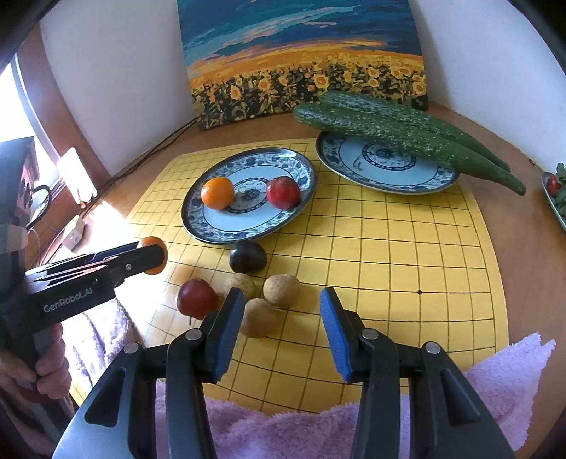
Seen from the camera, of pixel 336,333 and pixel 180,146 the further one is pixel 180,146.
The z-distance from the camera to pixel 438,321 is 4.5 inches.
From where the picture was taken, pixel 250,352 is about 5.2 inches away.
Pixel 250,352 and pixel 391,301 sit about 4.1 inches from each other.
